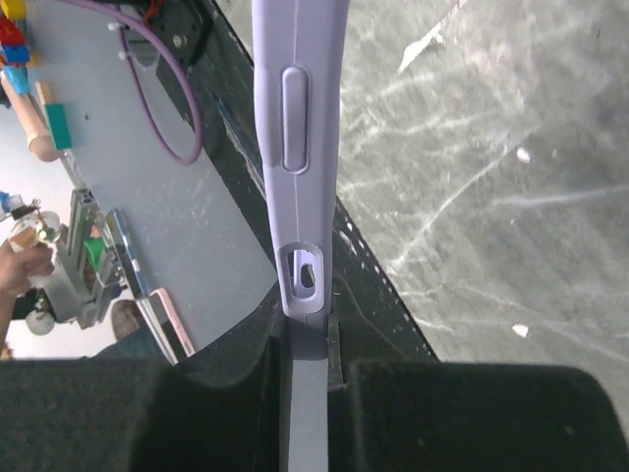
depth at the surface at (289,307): 0.107 m
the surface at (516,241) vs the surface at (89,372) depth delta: 0.204 m
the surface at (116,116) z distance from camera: 0.571 m
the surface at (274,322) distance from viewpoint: 0.103 m
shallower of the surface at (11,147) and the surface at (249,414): the surface at (249,414)
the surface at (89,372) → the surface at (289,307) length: 0.074 m
